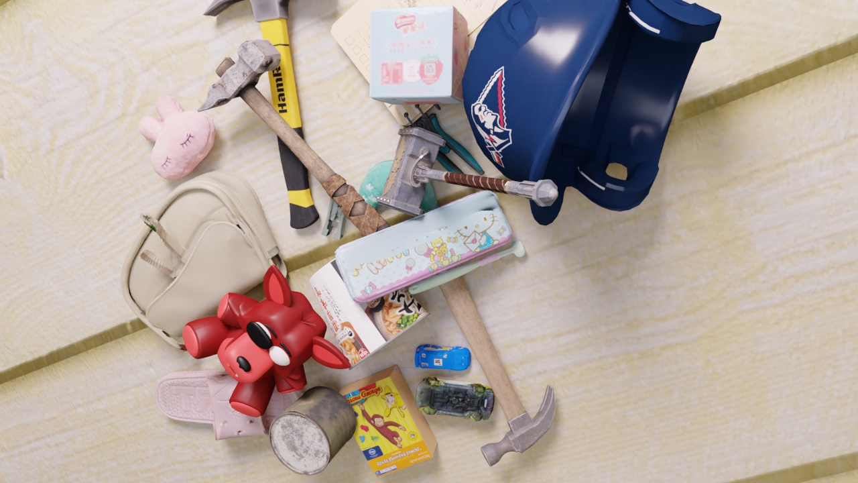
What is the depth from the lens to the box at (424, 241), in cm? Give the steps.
Edge pixels: (342, 278), (504, 215)
Actual span parallel to the image plane ≈ 20.9 cm
Apparent span = sqrt((504 - 342)^2 + (278 - 215)^2) = 174 px
Focal length ≈ 620 px
Distance = focal length * actual span / apparent span = 620 * 20.9 / 174 = 74.5 cm
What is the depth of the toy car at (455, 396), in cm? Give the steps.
Edge pixels: (415, 393), (493, 405)
Actual span parallel to the image plane ≈ 10.6 cm
Apparent span = sqrt((493 - 415)^2 + (405 - 393)^2) = 79 px
Distance = focal length * actual span / apparent span = 620 * 10.6 / 79 = 83.2 cm
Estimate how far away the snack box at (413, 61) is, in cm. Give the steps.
Edge pixels: (369, 54), (469, 54)
Actual span parallel to the image plane ≈ 11.0 cm
Apparent span = 469 - 369 = 100 px
Distance = focal length * actual span / apparent span = 620 * 11.0 / 100 = 68.2 cm
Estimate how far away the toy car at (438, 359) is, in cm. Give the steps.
Edge pixels: (413, 355), (471, 360)
Actual span parallel to the image plane ≈ 7.5 cm
Apparent span = sqrt((471 - 413)^2 + (360 - 355)^2) = 58 px
Distance = focal length * actual span / apparent span = 620 * 7.5 / 58 = 80.2 cm
